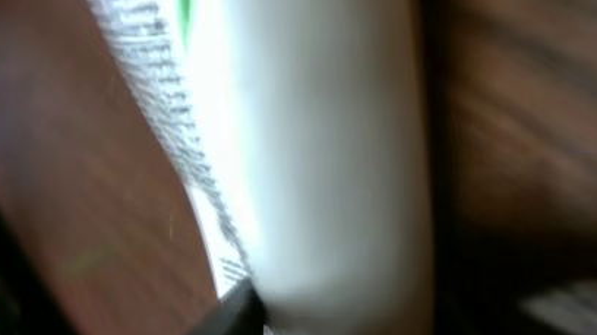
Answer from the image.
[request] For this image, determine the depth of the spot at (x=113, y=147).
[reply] 19 cm
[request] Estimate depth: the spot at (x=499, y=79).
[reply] 7 cm
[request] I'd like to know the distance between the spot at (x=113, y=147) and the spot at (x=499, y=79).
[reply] 16 cm
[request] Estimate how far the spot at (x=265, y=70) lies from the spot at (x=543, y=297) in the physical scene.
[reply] 6 cm
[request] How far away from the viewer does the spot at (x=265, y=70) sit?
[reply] 7 cm
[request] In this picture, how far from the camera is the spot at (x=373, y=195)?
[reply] 7 cm
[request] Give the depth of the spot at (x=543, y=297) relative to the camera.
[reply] 8 cm
